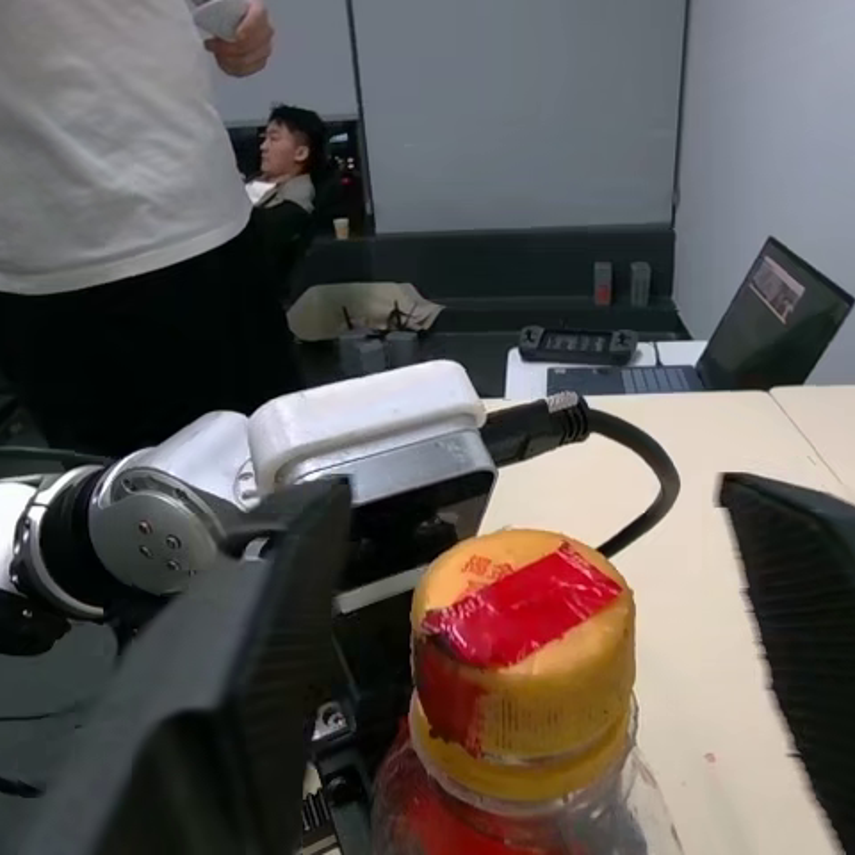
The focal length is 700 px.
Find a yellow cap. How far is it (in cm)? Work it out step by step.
Location: (542, 722)
Edges: (520, 798), (524, 531)
Size in pixels = √((524 − 520)² + (798 − 531)²) = 267 px
Real size ≈ 3.5 cm
Depth = focal length × real size / size in pixels = 700 × 3.5 / 267 = 9.2 cm
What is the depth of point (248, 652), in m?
0.064
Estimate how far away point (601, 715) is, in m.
0.089
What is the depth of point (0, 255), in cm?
82.2
